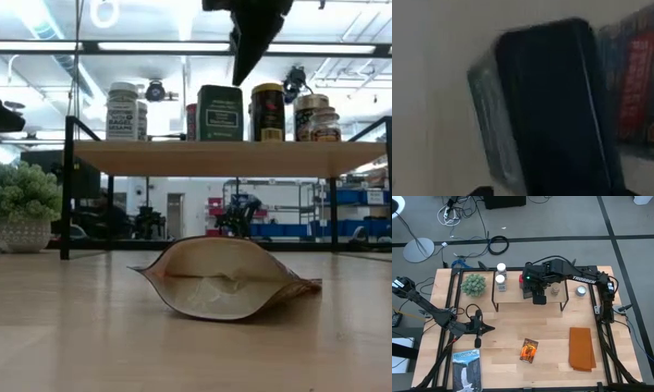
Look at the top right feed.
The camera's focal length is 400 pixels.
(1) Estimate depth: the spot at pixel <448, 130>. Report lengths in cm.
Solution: 33.5 cm
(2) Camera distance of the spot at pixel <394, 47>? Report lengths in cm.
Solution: 32.8 cm
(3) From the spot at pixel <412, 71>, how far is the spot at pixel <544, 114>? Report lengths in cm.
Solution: 24.5 cm
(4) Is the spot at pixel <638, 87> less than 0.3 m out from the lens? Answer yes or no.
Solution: yes
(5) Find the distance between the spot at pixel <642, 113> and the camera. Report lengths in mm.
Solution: 146 mm
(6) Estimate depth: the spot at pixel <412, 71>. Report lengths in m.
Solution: 0.330 m
